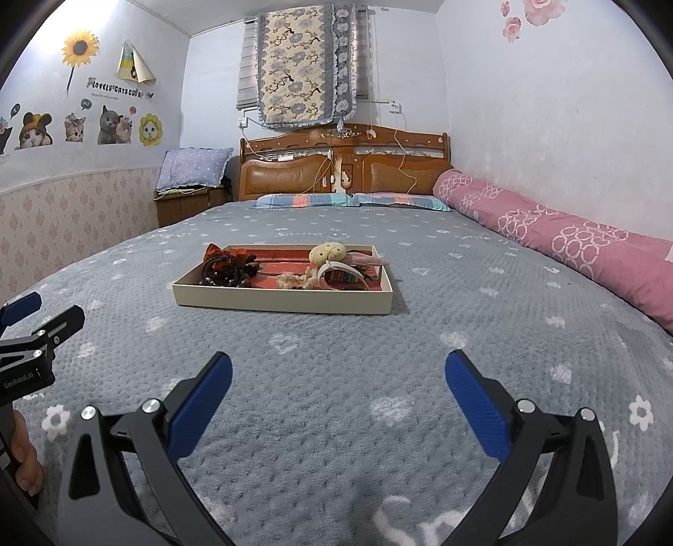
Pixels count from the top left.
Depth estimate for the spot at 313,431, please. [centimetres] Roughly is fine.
17 cm.
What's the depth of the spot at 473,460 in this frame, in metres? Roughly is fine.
The camera is 0.13 m from the spot at 473,460.
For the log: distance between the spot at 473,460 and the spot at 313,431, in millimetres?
Estimated: 122 mm.
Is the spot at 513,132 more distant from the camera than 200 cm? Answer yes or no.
No.
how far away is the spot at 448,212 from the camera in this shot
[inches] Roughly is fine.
Roughly 59 in.
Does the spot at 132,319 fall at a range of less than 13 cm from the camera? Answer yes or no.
No.
